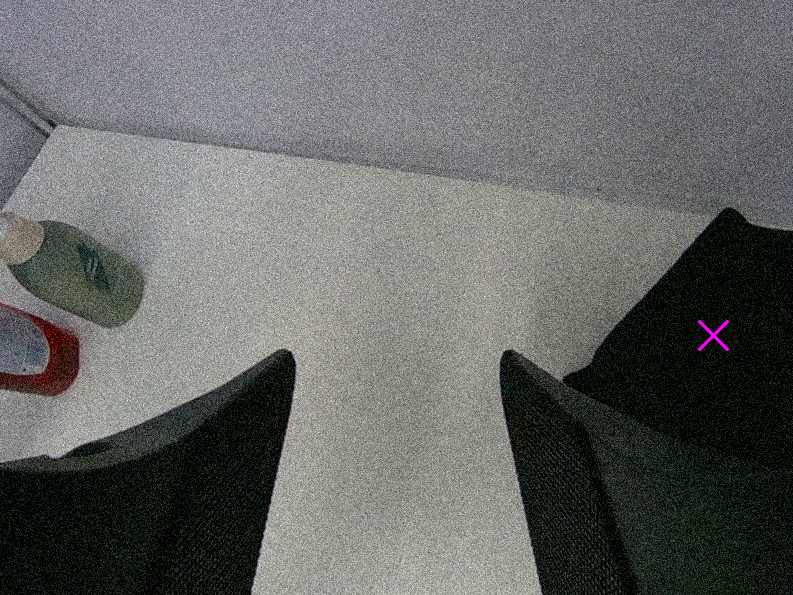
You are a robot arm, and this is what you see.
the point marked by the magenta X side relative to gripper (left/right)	Right
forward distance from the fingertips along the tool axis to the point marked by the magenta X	4 cm
